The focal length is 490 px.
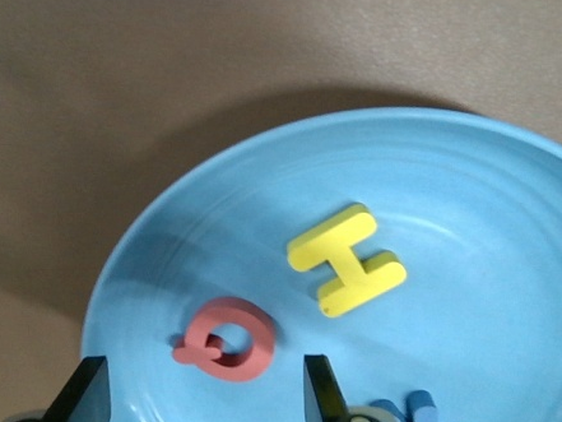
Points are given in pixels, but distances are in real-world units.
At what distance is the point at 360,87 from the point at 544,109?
0.189ft

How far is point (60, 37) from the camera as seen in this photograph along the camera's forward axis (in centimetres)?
14.7

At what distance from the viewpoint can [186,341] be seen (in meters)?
0.18

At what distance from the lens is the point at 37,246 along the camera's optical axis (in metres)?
0.17

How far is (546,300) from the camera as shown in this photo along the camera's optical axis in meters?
0.18

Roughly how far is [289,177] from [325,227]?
0.02 meters

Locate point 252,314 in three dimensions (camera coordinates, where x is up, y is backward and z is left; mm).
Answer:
(-36, -176, 10)

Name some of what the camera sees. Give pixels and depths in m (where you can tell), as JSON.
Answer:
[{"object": "blue plate", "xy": [491, 270], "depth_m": 0.174}, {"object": "blue letter", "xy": [395, 409]}]

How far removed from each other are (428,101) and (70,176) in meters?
0.12

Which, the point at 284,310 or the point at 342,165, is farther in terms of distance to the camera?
the point at 284,310

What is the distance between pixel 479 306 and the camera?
17.9 centimetres

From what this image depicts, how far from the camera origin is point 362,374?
18.9 centimetres

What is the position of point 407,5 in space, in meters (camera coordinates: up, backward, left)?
(0.060, -0.146, -0.037)

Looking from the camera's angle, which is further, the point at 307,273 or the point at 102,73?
the point at 307,273

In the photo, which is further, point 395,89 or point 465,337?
point 465,337

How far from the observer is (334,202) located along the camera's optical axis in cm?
16.3

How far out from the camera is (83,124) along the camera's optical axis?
157 mm

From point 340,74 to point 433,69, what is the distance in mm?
28
